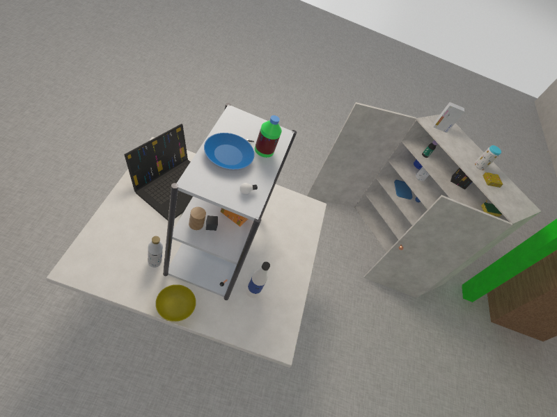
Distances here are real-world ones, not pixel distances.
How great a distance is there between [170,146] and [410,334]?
186.4 centimetres

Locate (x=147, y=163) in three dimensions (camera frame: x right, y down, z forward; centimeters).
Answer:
(-59.2, -20.4, 174.4)

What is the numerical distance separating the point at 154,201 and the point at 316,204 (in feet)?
2.675

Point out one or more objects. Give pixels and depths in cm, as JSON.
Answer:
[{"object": "plate", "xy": [229, 151], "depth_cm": 128.4}, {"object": "bottle", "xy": [154, 252], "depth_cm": 148.0}, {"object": "cylinder", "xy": [197, 218], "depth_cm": 133.9}]

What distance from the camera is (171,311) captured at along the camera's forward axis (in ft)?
4.857

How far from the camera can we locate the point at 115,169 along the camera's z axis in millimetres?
2606

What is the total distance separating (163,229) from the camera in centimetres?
169.1

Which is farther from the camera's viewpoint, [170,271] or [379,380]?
[379,380]

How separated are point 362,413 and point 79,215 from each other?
1988 mm

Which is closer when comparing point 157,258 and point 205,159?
point 205,159

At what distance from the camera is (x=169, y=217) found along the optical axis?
1249 millimetres

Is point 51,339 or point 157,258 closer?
point 157,258

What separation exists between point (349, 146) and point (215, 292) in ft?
4.600

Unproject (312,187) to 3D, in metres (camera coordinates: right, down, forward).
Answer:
(0.249, -0.156, 2.831)

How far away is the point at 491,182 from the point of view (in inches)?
82.51

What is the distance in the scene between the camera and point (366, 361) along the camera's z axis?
7.459ft

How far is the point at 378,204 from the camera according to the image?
283.3cm

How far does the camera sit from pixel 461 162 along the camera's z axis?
2176 millimetres
